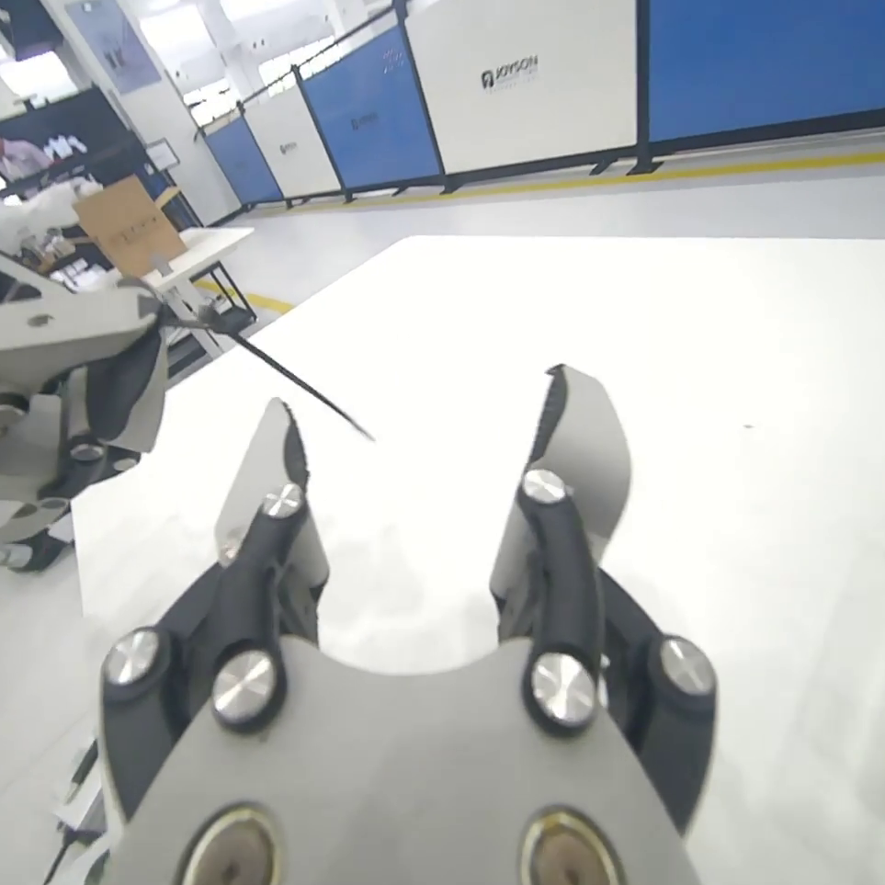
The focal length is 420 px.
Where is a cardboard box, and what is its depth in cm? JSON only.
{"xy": [123, 222], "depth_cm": 134.6}
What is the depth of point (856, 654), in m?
0.153
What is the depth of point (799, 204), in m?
1.470
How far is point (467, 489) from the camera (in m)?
0.269
